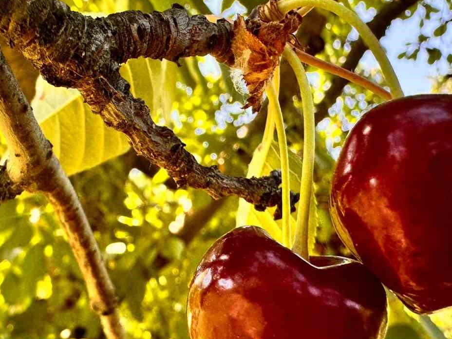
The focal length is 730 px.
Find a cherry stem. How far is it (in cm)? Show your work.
Position in the image: (308, 156)
Edge pixels: (291, 47), (306, 258)
Apparent size = sqrt((306 - 291)^2 + (258 - 47)^2) = 212 px
Physical size ≈ 2.9 cm
Depth = focal length * physical size / apparent size = 730 * 2.9 / 212 = 10.0 cm
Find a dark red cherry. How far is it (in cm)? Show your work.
Position in the image: (435, 197)
Edge pixels: (424, 96), (446, 306)
Apparent size = sqrt((446 - 424)^2 + (306 - 96)^2) = 211 px
Physical size ≈ 2.5 cm
Depth = focal length * physical size / apparent size = 730 * 2.5 / 211 = 8.6 cm
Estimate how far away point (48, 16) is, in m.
0.079
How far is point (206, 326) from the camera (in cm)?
9.6
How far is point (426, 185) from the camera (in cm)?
8.5
